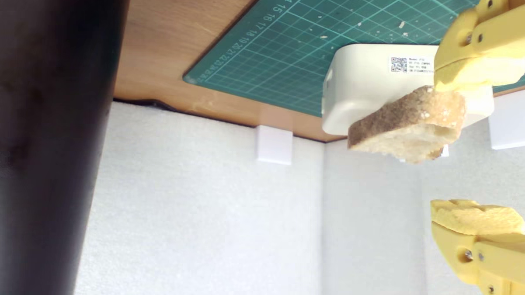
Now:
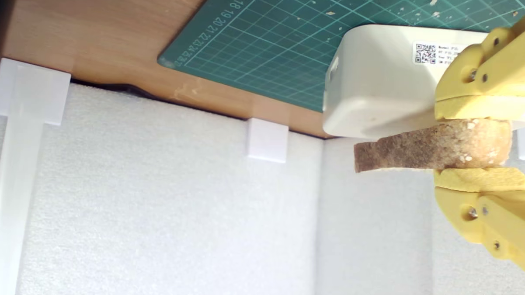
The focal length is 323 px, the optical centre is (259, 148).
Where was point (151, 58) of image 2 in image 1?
[177, 77]
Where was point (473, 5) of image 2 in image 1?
[432, 26]
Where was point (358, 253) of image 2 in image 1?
[360, 243]
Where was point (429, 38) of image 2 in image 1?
[402, 52]
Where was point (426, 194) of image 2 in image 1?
[417, 185]
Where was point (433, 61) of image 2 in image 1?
[405, 70]
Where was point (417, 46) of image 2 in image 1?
[392, 59]
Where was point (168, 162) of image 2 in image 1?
[188, 166]
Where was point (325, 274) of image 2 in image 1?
[331, 265]
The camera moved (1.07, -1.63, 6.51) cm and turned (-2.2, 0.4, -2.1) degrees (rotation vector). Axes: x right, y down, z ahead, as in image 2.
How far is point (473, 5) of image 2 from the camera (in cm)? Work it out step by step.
Match in image 1: (432, 26)
Lens distortion: small
With the camera's turn undone = (432, 26) rotated by (2.2, -0.4, 2.1) degrees = (436, 19)
Disparity in x = 436 - 473 = -37 px
Pixels from centre = 436 - 259 = 177 px
Depth = (focal length × move right - pixels from centre × move ahead) / disparity = (323 × 1.07 - 177 × 6.51) / (-37) = (345.61 - 1152.27) / (-37) = -806.66 / (-37) = 21.8 cm
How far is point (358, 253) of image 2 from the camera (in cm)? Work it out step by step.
Match in image 1: (360, 243)
Lens distortion: small
With the camera's turn undone = (360, 243) rotated by (2.2, -0.4, 2.1) degrees = (353, 233)
Disparity in y = 233 - 253 = -20 px
Pixels from centre = 233 - 148 = 85 px
Depth = (focal length × move down - pixels from centre × move ahead) / disparity = (323 × (-1.63) - 85 × 6.51) / (-20) = (-526.49 - 553.35) / (-20) = -1079.84 / (-20) = 54.0 cm
